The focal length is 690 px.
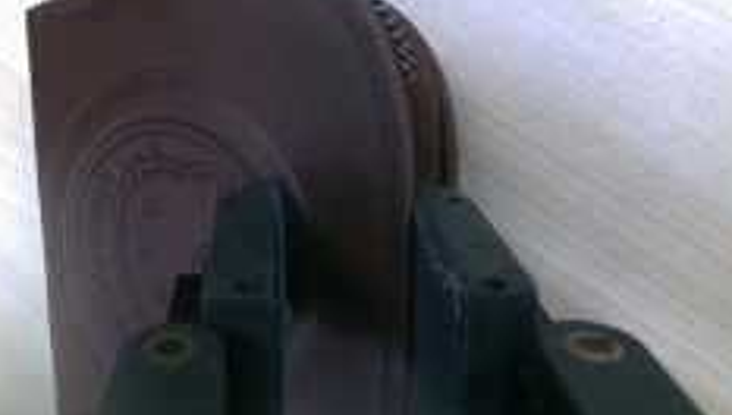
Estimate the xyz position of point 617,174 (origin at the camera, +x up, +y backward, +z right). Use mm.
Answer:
(6, -132, 45)

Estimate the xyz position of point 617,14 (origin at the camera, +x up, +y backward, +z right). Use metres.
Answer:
(0.034, -0.127, 0.044)

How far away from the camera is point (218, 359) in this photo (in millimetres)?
67

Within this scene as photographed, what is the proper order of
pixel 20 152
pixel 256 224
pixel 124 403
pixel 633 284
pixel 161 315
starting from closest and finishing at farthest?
pixel 124 403
pixel 256 224
pixel 161 315
pixel 633 284
pixel 20 152

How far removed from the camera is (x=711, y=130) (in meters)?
0.128

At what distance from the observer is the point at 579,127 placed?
13.2 cm

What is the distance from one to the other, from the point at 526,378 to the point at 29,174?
13.1cm

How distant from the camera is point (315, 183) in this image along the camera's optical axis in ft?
0.312

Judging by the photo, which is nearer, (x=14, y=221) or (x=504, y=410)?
(x=504, y=410)

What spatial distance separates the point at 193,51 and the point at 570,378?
0.067 m

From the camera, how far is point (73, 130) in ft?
0.383

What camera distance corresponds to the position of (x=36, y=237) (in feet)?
0.523

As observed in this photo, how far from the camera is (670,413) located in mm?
63

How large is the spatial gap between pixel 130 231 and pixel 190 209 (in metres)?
0.016

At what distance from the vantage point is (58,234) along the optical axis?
0.413ft

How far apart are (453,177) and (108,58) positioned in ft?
0.220

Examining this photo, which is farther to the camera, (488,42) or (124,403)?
(488,42)

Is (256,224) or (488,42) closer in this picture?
(256,224)

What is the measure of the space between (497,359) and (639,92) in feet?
0.235

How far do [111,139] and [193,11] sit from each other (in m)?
0.029

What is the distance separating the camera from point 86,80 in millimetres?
112

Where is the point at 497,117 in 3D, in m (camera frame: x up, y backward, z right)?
(0.017, -0.134, 0.024)

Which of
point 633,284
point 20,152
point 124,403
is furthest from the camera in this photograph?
point 20,152
